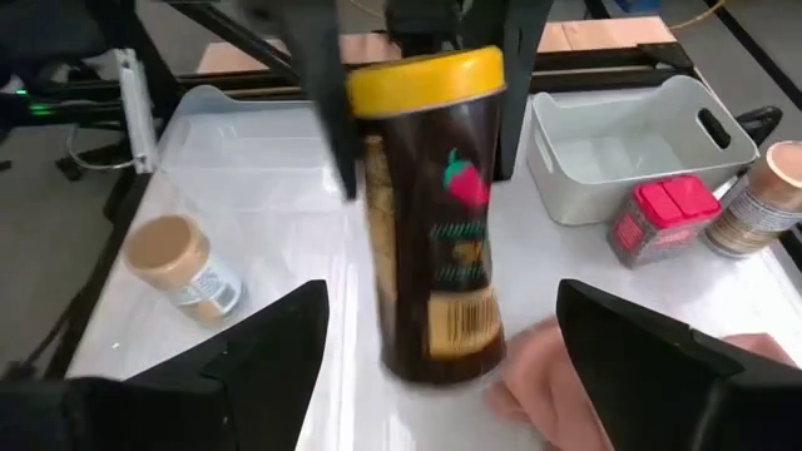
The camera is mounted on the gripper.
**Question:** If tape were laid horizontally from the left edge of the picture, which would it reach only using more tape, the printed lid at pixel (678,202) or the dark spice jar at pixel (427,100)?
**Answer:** The printed lid

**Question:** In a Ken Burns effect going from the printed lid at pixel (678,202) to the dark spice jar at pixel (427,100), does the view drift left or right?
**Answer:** Left

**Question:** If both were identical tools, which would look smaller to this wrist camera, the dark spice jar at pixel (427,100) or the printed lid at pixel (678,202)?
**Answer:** The printed lid

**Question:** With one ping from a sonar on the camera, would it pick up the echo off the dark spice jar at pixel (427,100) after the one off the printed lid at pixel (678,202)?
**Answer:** No

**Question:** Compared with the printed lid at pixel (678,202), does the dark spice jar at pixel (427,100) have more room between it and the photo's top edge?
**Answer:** No

